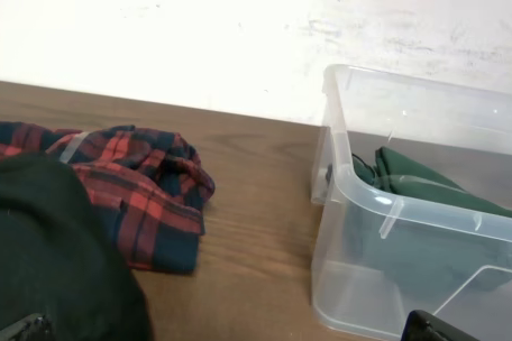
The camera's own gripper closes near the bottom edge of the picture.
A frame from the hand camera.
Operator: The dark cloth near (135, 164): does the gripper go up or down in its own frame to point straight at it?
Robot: down
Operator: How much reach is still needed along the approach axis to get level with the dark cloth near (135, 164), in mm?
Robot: approx. 245 mm
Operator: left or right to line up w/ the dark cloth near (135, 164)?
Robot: left
